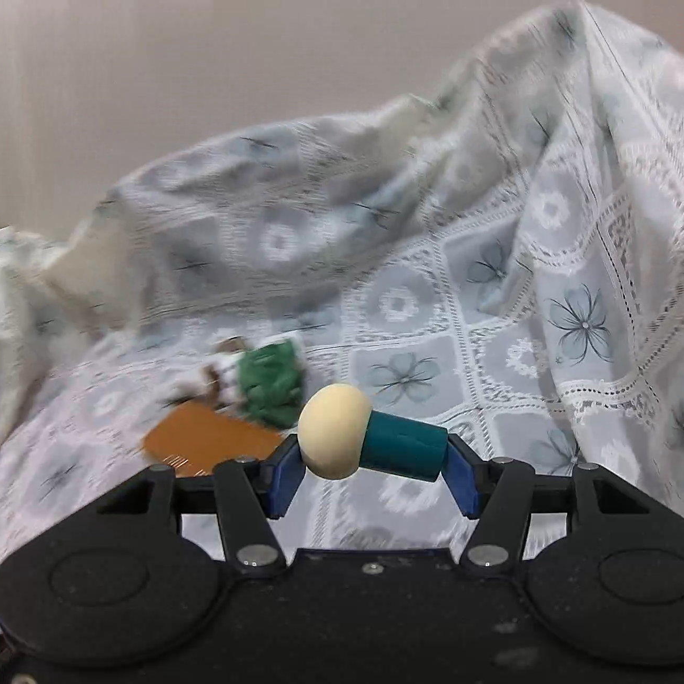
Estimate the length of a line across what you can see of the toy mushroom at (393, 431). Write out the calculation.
Actual span ~ 5.0 cm
Edges: (297, 430), (447, 433)
Span in pixels = sqrt((447 - 297)**2 + (433 - 430)**2) = 150 px
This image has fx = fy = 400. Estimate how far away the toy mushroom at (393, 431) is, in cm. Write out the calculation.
Distance = focal length * actual span / span in pixels = 400 * 5.0 / 150 = 13.3 cm
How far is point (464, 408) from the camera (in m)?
0.322
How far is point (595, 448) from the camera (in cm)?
24.0
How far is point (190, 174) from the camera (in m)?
0.422
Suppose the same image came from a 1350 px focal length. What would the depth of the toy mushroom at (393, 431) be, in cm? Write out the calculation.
Distance = focal length * actual span / span in pixels = 1350 * 5.0 / 150 = 45.0 cm
